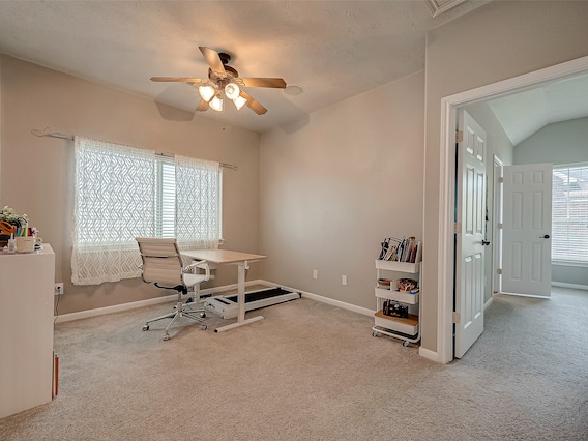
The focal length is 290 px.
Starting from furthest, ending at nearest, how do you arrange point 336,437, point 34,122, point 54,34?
point 34,122
point 54,34
point 336,437

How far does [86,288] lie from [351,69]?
381cm

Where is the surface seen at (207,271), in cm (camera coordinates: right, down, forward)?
(-93, 55, 307)

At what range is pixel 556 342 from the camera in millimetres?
2775

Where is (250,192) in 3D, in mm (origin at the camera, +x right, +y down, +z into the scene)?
(-761, -494, 4950)

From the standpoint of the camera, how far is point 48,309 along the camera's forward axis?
5.87ft

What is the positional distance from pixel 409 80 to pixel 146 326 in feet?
12.5

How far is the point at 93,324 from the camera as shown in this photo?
9.98ft

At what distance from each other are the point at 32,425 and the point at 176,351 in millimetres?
997

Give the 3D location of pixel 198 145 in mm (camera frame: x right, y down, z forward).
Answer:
(-1419, -1114, 4237)

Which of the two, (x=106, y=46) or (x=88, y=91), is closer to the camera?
(x=106, y=46)

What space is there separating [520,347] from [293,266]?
2.85 metres

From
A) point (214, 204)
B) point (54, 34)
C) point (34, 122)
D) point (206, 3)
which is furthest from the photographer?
point (214, 204)

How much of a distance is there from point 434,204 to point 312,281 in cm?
231

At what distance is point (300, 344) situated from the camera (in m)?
2.66

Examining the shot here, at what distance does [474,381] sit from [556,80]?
2.09 metres

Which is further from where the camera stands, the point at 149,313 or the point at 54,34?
the point at 149,313

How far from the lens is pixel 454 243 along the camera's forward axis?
7.79 ft

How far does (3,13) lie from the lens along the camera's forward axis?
220 cm

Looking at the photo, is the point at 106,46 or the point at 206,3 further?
the point at 106,46

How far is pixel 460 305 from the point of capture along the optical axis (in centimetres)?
239

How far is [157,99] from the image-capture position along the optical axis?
12.4ft

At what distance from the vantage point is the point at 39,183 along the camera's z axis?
300cm
